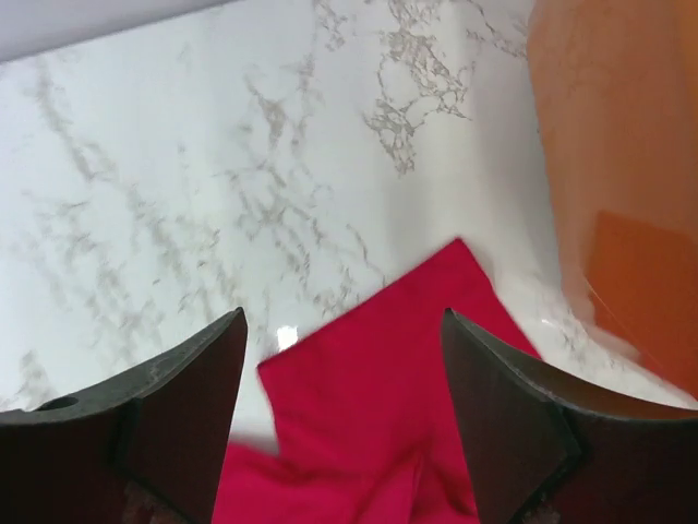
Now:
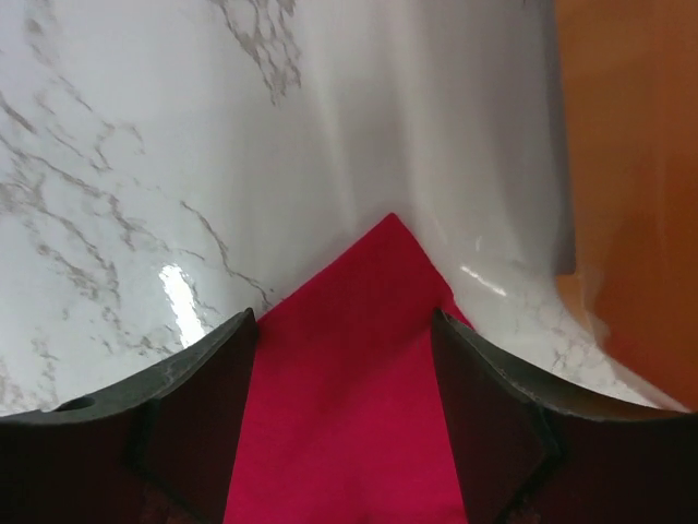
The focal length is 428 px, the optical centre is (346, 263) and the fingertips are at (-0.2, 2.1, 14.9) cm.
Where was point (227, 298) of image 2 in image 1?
[364, 277]
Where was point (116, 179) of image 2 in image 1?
[317, 211]
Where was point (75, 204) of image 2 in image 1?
[297, 223]
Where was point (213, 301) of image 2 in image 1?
[357, 278]
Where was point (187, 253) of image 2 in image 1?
[346, 252]
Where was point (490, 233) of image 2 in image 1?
[519, 253]
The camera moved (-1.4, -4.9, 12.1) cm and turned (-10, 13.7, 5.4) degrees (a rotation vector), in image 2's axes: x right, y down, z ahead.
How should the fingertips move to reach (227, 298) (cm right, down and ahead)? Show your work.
Match in image 1: (364, 277)
Lens distortion: small
With the camera's turn undone = (364, 277) rotated by (10, -13.7, -5.4) degrees = (258, 204)
Disparity in y = 204 - 298 = -94 px
Pixels from centre = 204 - 263 = -59 px
Depth = (focal length * move down - pixels from centre * move ahead) / disparity = (428 * (-4.9) - (-59) * 12.1) / (-94) = (-2097.2 - (-713.9)) / (-94) = -1383.3 / (-94) = 14.7 cm
Right of the camera = (x - centre x) * depth / focal length = (227 - 346) * 14.7 / 428 = -4.1 cm
Down from the camera = (y - centre y) * depth / focal length = (298 - 263) * 14.7 / 428 = 1.2 cm
Offset = (right, down, depth) - fingertips = (-4.1, 1.2, 14.7) - (-0.2, 2.1, 14.9) = (-3.9, -0.9, -0.2) cm
Would closing now pinch that exact spot? maybe
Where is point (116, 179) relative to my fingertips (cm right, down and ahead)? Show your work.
Match in image 1: (317, 211)
Lens distortion: small
With the camera's turn undone = (317, 211) rotated by (10, -13.7, -5.4) degrees = (198, 136)
Disparity in x = 198 - 116 = 82 px
Pixels from centre = 198 - 346 = -148 px
Depth = (focal length * move right - pixels from centre * move ahead) / disparity = (428 * (-1.4) - (-148) * 12.1) / 82 = (-599.2 - (-1790.8)) / 82 = 1191.6 / 82 = 14.5 cm
Right of the camera = (x - centre x) * depth / focal length = (116 - 346) * 14.5 / 428 = -7.8 cm
Down from the camera = (y - centre y) * depth / focal length = (179 - 263) * 14.5 / 428 = -2.8 cm
Offset = (right, down, depth) - fingertips = (-7.8, -2.8, 14.5) - (-0.2, 2.1, 14.9) = (-7.6, -4.9, -0.4) cm
Would closing now pinch that exact spot? no
